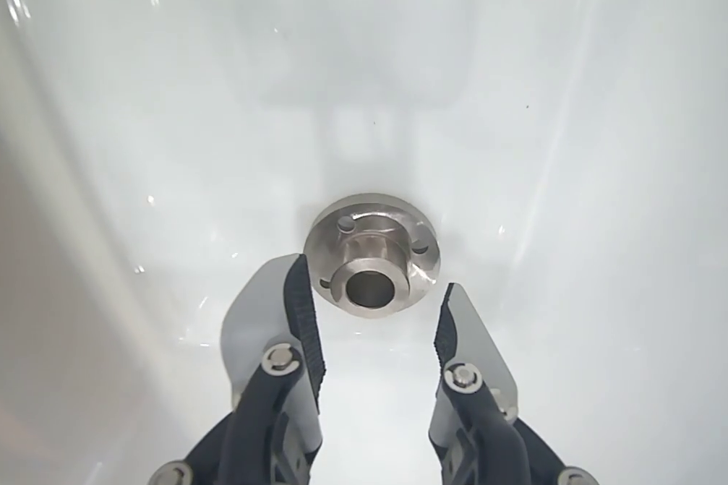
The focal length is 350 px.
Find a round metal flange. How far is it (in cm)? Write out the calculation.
Pixel: (371, 249)
Edge pixels: (357, 195), (388, 314)
Apparent size = √((388 - 357)² + (314 - 195)²) = 123 px
Actual size ≈ 4.7 cm
Depth = focal length · actual size / apparent size = 350 · 4.7 / 123 = 13.4 cm
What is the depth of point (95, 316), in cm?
15.1
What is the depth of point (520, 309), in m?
0.166
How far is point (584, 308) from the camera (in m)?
0.165
